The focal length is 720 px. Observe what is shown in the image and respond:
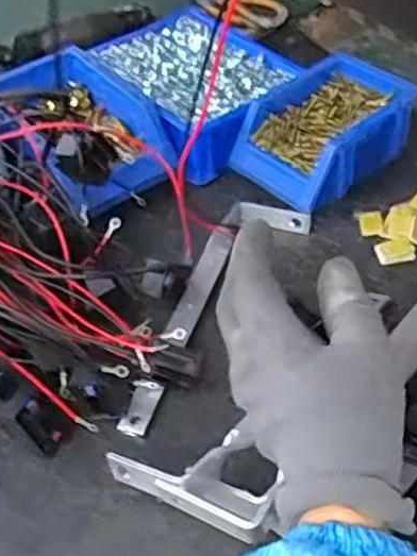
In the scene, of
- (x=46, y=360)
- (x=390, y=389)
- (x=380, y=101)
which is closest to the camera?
(x=390, y=389)

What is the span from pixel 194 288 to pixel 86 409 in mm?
148

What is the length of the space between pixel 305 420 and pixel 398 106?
42.7cm

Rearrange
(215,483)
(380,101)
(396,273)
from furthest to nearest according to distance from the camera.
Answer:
1. (380,101)
2. (396,273)
3. (215,483)

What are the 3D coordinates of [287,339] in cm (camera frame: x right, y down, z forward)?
(3.6, 2.8, 32.8)

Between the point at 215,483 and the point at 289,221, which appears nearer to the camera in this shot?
the point at 215,483

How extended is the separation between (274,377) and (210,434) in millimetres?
191

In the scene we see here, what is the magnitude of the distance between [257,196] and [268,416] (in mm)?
391

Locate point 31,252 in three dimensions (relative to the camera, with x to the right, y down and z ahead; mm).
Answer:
(-138, -19, 572)

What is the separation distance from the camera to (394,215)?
0.64m

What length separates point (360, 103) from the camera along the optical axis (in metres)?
0.69

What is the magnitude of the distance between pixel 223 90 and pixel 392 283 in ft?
0.88

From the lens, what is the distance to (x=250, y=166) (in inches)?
26.86

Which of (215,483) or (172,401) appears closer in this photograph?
(215,483)

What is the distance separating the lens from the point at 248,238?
0.37 m

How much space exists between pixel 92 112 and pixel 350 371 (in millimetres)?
505

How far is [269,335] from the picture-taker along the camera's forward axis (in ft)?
1.09

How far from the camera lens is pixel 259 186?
2.241 ft

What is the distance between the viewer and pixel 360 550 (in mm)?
283

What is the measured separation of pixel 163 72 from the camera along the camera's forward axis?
0.76m

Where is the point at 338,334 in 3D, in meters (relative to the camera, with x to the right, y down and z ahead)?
(0.061, 0.026, 0.334)

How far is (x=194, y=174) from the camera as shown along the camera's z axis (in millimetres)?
705

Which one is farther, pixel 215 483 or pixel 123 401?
pixel 123 401
